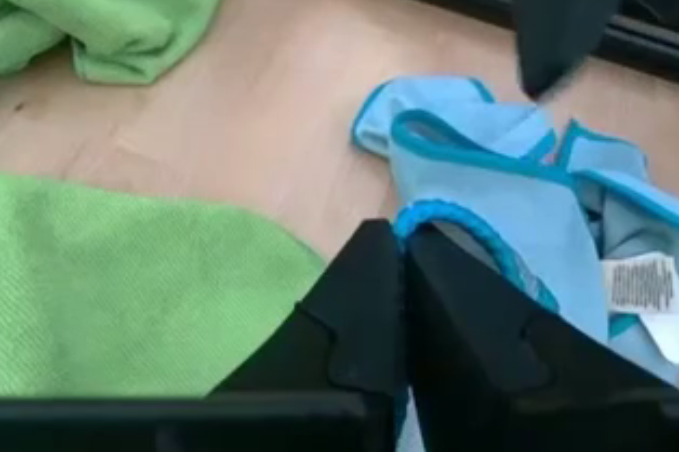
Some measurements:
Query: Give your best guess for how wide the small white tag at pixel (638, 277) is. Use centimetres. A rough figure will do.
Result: 3 centimetres or so.
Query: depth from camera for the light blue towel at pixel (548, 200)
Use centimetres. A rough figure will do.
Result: The camera is 33 centimetres from the light blue towel at pixel (548, 200).
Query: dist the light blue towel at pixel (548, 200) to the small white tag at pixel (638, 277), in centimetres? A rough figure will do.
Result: I get 5 centimetres.
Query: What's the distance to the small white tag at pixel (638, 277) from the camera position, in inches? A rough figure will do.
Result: That's 12 inches.
